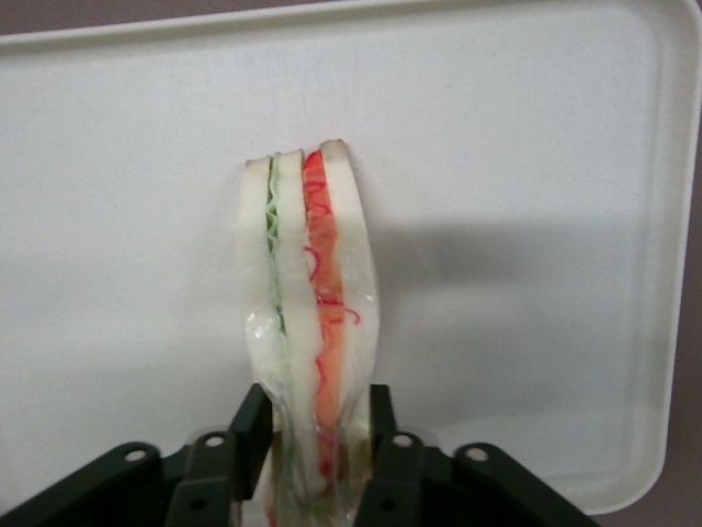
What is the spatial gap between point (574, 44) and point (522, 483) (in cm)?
18.1

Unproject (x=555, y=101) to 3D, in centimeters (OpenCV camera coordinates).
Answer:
(9.1, -7.6, 19.1)

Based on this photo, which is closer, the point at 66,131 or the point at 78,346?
the point at 66,131

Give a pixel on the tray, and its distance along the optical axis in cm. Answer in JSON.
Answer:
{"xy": [527, 166], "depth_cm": 19.8}

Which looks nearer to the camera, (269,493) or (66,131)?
(269,493)

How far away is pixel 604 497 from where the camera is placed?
0.797 feet

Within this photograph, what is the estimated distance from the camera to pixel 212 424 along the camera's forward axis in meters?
0.230

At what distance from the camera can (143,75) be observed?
0.187 metres

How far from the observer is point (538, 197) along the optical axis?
7.93 inches

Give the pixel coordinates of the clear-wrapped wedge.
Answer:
(307, 298)

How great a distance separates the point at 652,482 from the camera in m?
0.236

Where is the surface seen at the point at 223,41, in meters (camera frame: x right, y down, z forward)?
(-0.057, -0.099, 0.184)

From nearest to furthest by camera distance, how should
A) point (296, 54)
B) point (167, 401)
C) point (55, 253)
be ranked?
1. point (296, 54)
2. point (55, 253)
3. point (167, 401)

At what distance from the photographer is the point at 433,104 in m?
0.191

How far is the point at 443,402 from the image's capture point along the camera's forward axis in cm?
22.8

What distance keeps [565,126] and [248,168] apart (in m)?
0.146

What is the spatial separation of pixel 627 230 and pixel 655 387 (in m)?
0.090

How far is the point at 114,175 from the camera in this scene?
0.198 meters

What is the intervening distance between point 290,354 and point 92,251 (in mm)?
129
